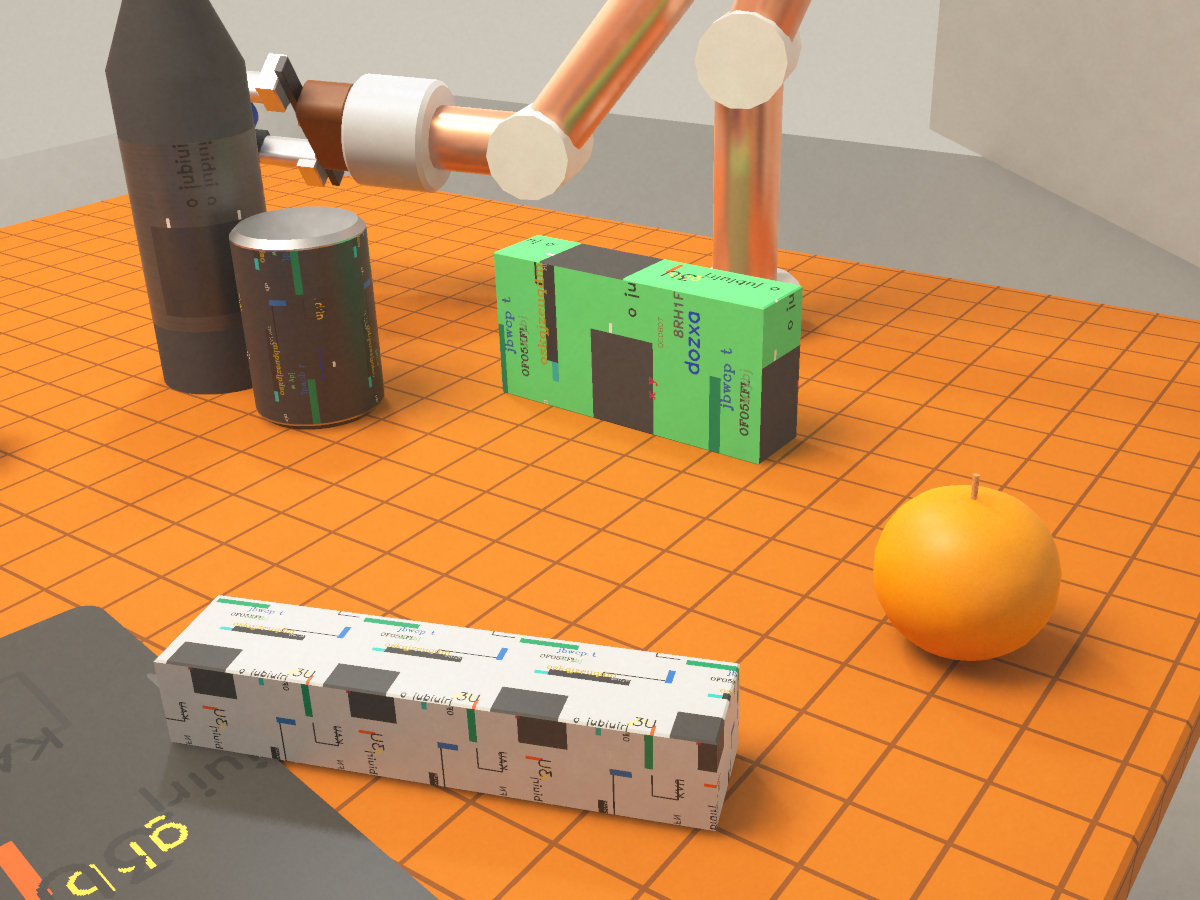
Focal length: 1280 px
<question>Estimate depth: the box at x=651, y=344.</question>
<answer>26.8 inches</answer>
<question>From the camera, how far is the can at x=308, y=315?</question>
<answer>27.1 inches</answer>
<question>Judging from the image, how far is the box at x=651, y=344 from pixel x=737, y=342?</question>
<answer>2.1 inches</answer>
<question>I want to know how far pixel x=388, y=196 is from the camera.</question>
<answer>46.3 inches</answer>
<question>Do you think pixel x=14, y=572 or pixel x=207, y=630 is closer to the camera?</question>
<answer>Pixel x=207, y=630</answer>
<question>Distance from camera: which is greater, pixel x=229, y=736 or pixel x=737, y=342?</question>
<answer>Pixel x=737, y=342</answer>
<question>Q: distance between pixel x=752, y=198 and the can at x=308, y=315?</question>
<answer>11.0 inches</answer>
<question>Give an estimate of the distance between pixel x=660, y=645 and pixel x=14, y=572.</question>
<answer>11.9 inches</answer>
